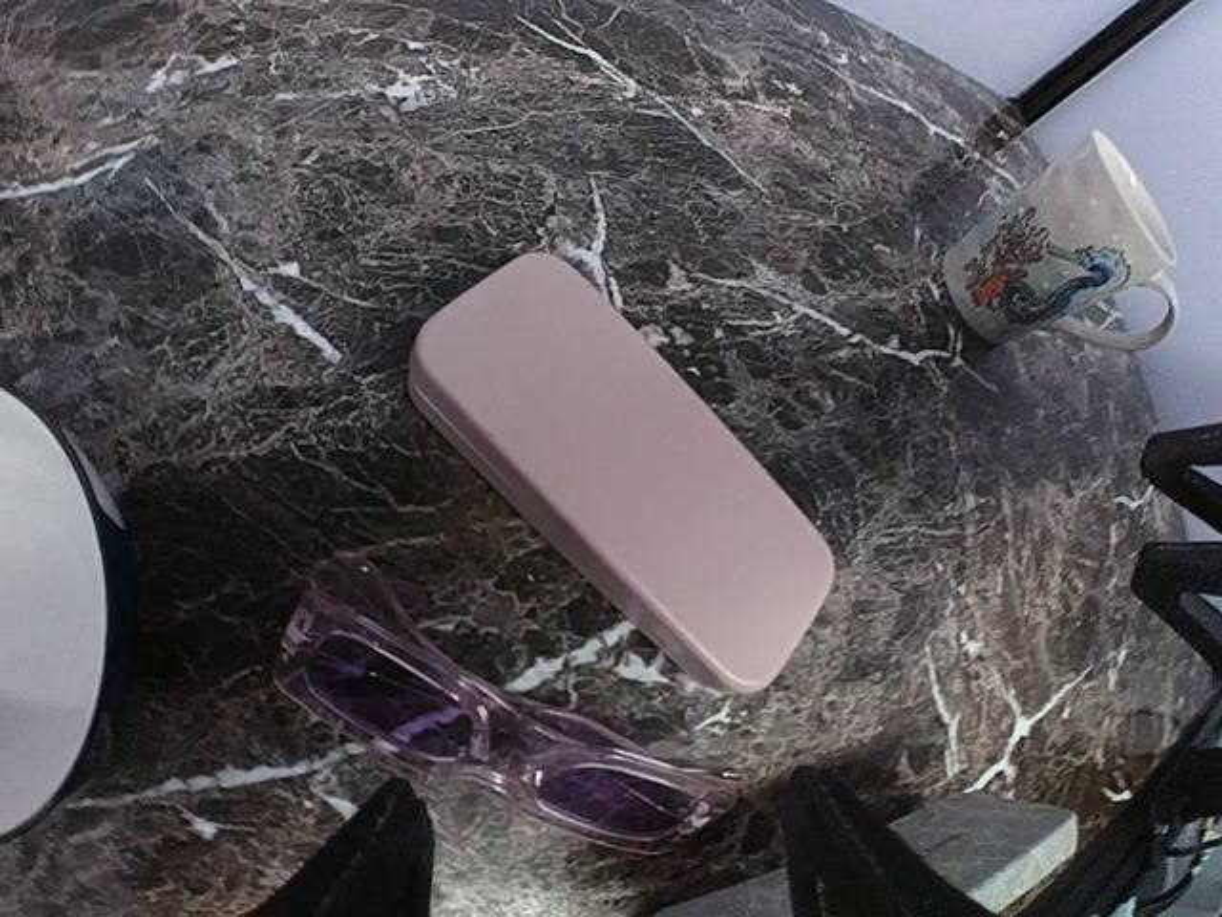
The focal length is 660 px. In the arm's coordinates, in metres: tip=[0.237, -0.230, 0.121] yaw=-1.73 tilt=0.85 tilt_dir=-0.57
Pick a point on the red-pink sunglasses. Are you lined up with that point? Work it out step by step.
Red-pink sunglasses: pixel (501, 730)
Spot straight below the gripper: (460, 747)
Gap right in the picture ≈ 0.013 m
Gap up in the picture ≈ 0.005 m
Picture right, in the arm's axes = (cos(yaw), sin(yaw)) = (cos(-1.73), sin(-1.73)) = (-0.159, -0.987)
Picture up, in the arm's axes = (-sin(yaw), cos(yaw)) = (0.987, -0.159)
Move = gap right · picture right + gap up · picture up = 0.013 · (-0.159, -0.987) + 0.005 · (0.987, -0.159) = (0.003, -0.014) m
New position = tip + move = (0.237, -0.230) + (0.003, -0.014) = (0.240, -0.244) m
Length of the move = √(0.003² + (-0.014)²) = 0.014 m
Lined up (within 0.02 m)? 0.014 < 0.02, so yes
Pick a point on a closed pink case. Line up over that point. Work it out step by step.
Closed pink case: pixel (621, 488)
Spot straight below the gripper: (460, 747)
Gap right in the picture ≈ 0.043 m
Gap up in the picture ≈ 0.081 m
Picture right, in the arm's axes = (cos(yaw), sin(yaw)) = (cos(-1.73), sin(-1.73)) = (-0.159, -0.987)
Picture up, in the arm's axes = (-sin(yaw), cos(yaw)) = (0.987, -0.159)
Move = gap right · picture right + gap up · picture up = 0.043 · (-0.159, -0.987) + 0.081 · (0.987, -0.159) = (0.073, -0.055) m
New position = tip + move = (0.237, -0.230) + (0.073, -0.055) = (0.310, -0.285) m
Length of the move = √(0.073² + (-0.055)²) = 0.091 m
Lined up to begin with (within 0.02 m)? 0.091 ≥ 0.02, so no
